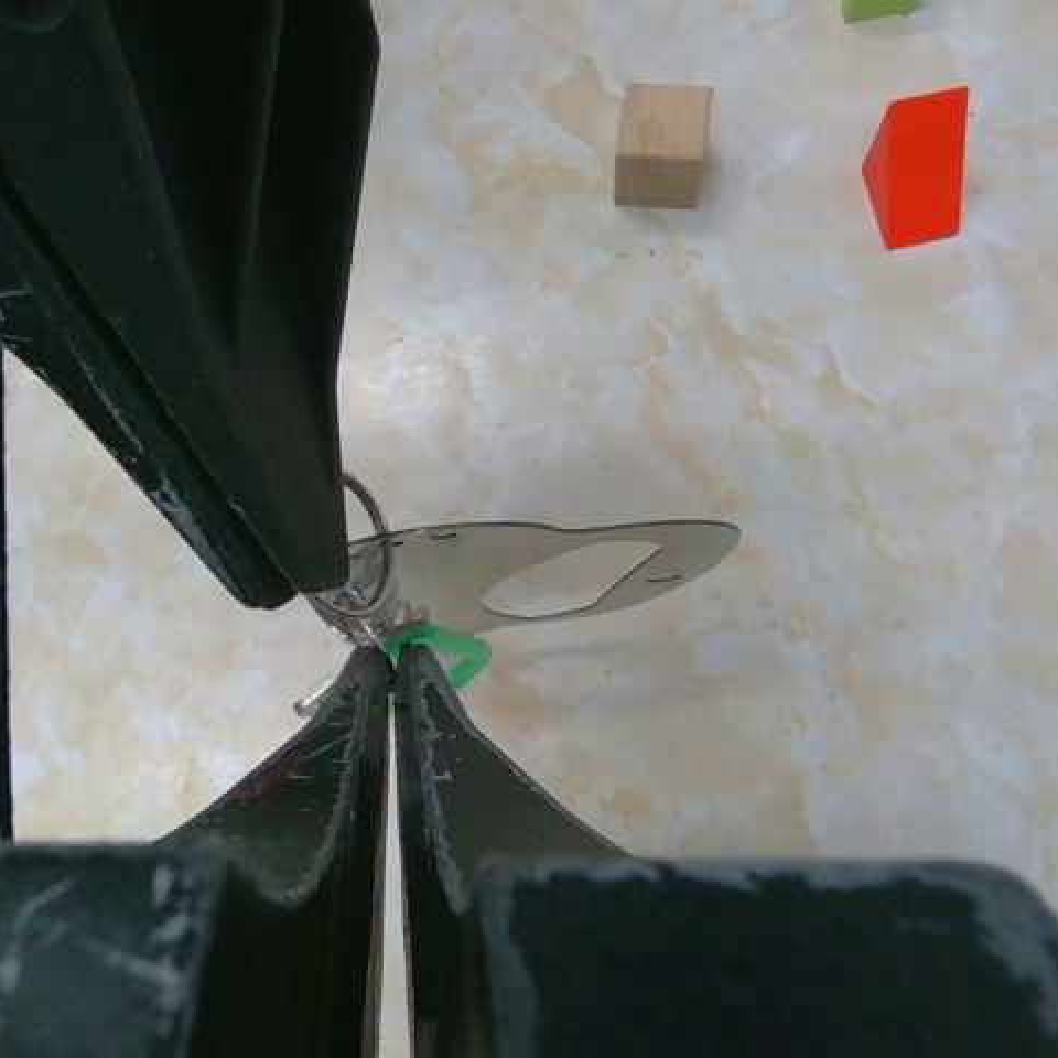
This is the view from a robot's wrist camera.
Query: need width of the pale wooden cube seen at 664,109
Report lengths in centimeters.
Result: 2.9 cm
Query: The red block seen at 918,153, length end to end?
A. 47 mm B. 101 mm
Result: A.
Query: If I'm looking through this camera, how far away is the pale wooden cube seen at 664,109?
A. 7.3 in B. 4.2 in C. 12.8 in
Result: C.
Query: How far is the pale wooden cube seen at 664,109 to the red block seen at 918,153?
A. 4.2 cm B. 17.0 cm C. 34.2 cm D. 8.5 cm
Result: D.
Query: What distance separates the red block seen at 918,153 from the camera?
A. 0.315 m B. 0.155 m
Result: A.
